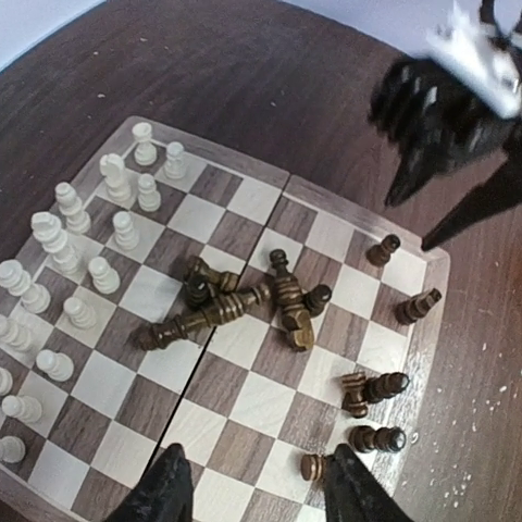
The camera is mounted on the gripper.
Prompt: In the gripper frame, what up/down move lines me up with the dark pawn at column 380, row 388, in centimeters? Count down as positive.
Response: 5.0

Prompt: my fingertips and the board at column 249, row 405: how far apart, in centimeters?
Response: 10.8

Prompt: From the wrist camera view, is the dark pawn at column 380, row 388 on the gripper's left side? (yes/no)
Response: No

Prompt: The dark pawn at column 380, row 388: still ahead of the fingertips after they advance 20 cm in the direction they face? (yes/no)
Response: No

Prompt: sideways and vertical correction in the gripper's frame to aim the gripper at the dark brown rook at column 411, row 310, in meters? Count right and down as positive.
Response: 0.096, 0.026

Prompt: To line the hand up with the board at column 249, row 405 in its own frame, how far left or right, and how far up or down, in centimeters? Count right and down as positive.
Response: -0.6, 6.4

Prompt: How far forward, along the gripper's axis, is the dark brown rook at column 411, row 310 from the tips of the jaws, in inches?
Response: 5.0

